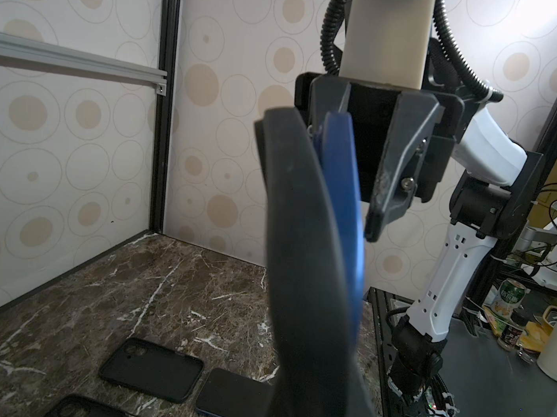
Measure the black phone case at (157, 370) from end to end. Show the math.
Actual size ≈ 15.1 cm
Edge pixels: (110, 356), (195, 382)
Apparent size = sqrt((195 - 110)^2 + (382 - 356)^2) = 89 px
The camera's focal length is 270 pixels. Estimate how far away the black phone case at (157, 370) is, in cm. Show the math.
Depth = focal length * actual size / apparent size = 270 * 15.1 / 89 = 45.8 cm
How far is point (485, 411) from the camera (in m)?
0.538
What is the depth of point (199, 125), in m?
0.784
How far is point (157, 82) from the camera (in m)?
0.711
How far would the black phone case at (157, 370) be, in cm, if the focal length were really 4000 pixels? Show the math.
Depth = focal length * actual size / apparent size = 4000 * 15.1 / 89 = 678.7 cm
